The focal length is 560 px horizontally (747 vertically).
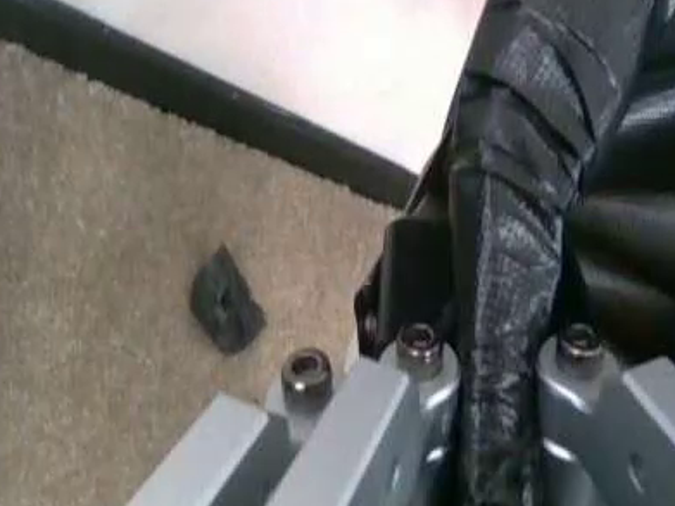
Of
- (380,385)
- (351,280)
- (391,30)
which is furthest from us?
(351,280)

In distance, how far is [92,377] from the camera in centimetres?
43.6

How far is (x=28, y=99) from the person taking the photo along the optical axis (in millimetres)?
437

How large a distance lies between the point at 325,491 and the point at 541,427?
0.136ft

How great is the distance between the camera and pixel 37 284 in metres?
0.424

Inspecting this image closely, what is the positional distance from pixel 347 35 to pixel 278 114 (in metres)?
0.100

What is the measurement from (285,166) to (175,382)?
0.180 metres

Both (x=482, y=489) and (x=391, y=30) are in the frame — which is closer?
(x=482, y=489)

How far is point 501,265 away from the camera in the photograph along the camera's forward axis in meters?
0.097

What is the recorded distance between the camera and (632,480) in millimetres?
75

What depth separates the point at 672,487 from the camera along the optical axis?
68 mm

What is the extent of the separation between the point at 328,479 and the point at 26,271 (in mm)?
408

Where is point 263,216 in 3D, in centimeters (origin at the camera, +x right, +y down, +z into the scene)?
(-6.7, -2.6, 53.5)

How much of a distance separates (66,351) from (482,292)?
397 mm

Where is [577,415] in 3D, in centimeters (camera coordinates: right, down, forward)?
(3.7, 1.9, 8.5)

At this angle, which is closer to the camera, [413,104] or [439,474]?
[439,474]

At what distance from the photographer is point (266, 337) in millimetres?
521

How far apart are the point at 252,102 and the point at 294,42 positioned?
0.073 meters

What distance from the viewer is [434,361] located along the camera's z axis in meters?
0.093

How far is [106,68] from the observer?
0.454 m

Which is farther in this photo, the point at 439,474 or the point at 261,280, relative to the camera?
the point at 261,280

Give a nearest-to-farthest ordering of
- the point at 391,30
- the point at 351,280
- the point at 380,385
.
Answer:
the point at 380,385
the point at 391,30
the point at 351,280

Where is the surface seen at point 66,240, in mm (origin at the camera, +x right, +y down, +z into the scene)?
(-195, -8, 439)
